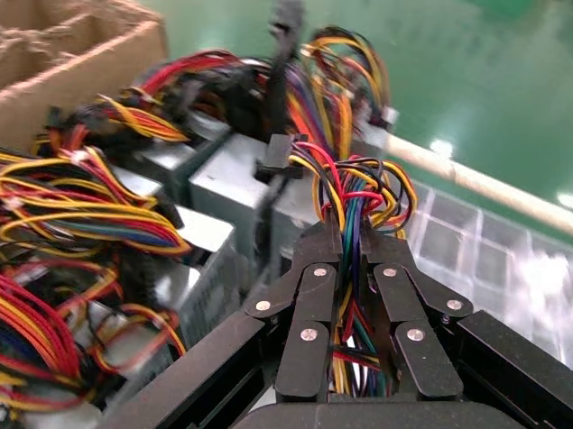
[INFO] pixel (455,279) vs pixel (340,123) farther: pixel (455,279)
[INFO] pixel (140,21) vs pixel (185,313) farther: pixel (140,21)
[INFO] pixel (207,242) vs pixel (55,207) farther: pixel (207,242)
